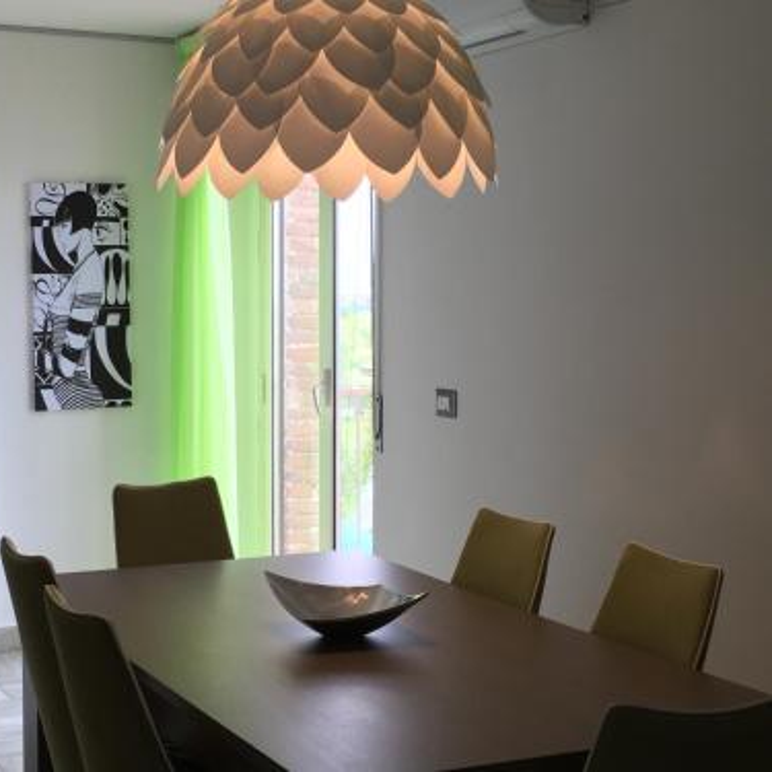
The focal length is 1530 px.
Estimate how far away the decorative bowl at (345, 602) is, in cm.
336.4
